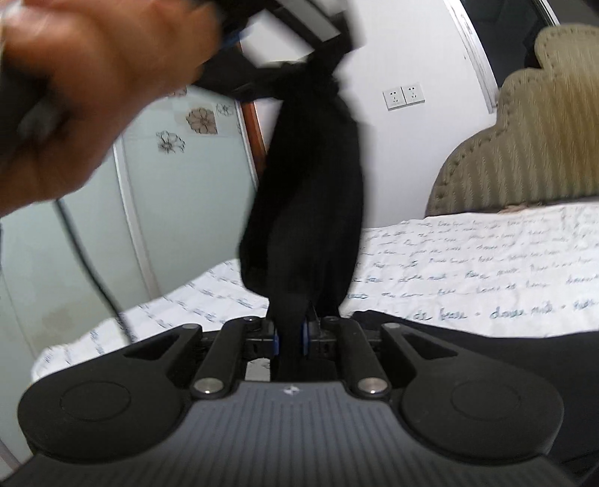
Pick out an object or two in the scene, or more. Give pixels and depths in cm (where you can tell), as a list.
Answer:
- black cable (91, 273)
- bed (486, 262): 40.6 cm
- black pants (310, 210)
- frosted glass sliding door (180, 210)

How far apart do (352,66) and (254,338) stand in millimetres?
1329

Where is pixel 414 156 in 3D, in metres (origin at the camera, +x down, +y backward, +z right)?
(-0.341, -1.065, 0.531)

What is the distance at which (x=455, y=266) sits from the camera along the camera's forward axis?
0.434 metres

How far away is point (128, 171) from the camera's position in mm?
831

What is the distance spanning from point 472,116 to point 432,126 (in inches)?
7.52

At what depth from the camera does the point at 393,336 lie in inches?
3.02

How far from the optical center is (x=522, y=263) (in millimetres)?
349

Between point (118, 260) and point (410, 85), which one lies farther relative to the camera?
point (410, 85)

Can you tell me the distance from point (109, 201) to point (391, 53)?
1264mm

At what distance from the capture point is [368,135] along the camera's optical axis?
1.147m

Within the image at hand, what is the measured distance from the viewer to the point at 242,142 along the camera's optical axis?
140.0cm

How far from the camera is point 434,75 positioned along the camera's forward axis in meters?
0.926

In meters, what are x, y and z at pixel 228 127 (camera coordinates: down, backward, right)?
(-0.551, -1.314, -0.310)

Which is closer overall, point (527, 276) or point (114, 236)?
point (527, 276)

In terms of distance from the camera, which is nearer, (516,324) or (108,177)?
(516,324)

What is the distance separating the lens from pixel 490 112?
0.849m

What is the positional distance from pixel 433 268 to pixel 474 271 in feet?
0.269
